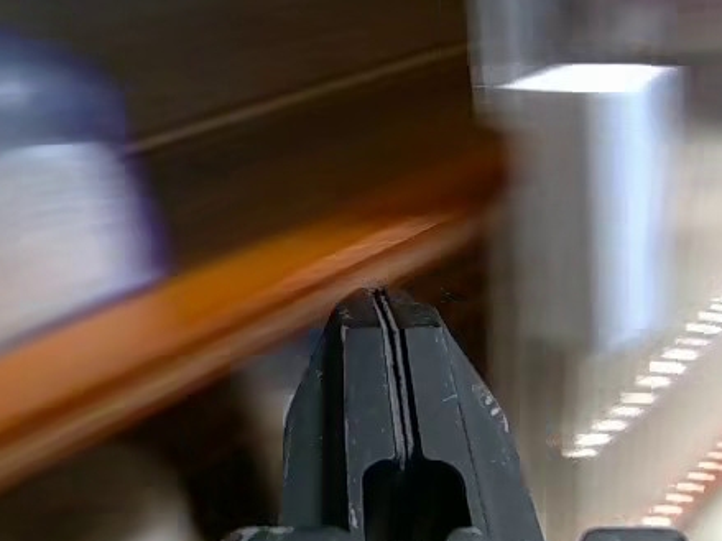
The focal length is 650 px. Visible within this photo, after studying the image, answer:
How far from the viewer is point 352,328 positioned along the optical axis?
3.52 inches

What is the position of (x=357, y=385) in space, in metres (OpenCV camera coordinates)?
(0.000, 0.014, 0.079)

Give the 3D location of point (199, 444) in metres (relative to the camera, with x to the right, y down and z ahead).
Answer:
(-0.040, 0.044, 0.159)

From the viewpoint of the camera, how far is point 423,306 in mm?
97

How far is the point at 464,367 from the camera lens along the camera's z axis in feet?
0.277

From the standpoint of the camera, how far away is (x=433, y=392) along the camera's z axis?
0.079 metres

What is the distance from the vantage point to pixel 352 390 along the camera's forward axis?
79mm

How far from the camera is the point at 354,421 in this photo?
75 mm

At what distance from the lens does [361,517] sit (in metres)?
0.064

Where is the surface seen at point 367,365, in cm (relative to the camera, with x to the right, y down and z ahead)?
(0.1, 1.2, 8.2)

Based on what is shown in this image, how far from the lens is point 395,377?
0.081m

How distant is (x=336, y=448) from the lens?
0.072m
